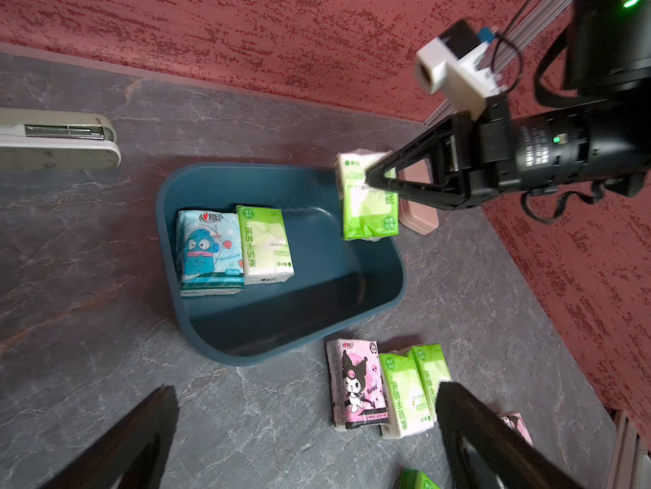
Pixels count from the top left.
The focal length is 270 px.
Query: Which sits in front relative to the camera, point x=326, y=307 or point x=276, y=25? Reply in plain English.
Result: I'd say point x=326, y=307.
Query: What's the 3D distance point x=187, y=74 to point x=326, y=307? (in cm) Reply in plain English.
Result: Straight line: 36.4 centimeters.
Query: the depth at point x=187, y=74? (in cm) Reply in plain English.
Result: Close to 38.2 centimeters.
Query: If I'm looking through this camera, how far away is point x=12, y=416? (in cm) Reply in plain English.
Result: Around 15.7 centimeters.
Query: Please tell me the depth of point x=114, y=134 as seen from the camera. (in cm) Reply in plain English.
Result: Depth: 24.8 centimeters.
